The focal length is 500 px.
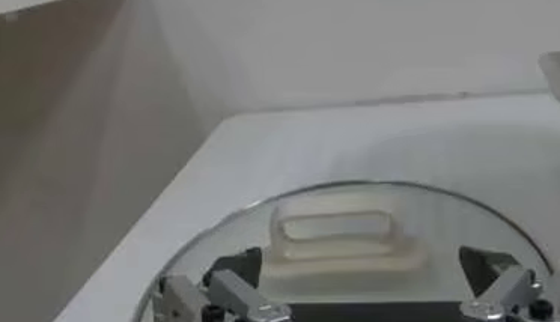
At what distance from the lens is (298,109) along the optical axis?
684mm

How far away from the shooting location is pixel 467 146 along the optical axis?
0.502 m

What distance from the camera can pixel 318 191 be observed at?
46.3cm

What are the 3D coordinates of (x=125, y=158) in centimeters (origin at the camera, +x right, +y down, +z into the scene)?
(-23.0, -0.4, 77.9)

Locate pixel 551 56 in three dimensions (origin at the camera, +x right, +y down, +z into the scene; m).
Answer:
(0.184, -0.070, 0.312)

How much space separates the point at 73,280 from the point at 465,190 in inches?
28.75

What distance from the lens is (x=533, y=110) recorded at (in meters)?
0.552

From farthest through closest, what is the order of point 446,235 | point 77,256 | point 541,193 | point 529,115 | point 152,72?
point 77,256
point 152,72
point 529,115
point 541,193
point 446,235

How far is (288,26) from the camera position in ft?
2.114

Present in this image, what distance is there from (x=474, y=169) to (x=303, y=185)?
16.7 centimetres

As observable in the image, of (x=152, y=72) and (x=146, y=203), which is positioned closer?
(x=152, y=72)

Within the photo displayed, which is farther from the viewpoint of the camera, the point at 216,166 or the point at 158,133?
the point at 158,133

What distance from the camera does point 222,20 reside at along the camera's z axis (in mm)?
660

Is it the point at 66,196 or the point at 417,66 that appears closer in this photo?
the point at 417,66

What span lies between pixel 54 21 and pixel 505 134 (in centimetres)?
60.7

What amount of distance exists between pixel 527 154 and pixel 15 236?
0.817m

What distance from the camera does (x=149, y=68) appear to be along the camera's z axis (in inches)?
27.97

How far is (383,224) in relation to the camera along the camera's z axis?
0.314m

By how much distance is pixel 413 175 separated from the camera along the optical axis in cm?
46.6

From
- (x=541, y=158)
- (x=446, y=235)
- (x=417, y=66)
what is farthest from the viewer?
(x=417, y=66)

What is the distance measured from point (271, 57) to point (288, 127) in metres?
0.104

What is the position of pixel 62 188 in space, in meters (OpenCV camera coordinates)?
(-0.341, 0.043, 0.825)

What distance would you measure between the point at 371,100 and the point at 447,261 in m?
0.352
